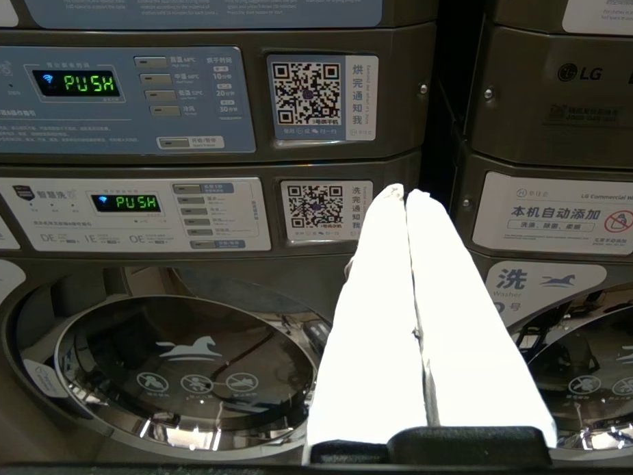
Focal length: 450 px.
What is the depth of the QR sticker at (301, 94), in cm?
41.6
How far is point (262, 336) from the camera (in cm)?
67.4
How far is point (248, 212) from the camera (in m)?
0.50
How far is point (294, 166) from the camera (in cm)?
46.7
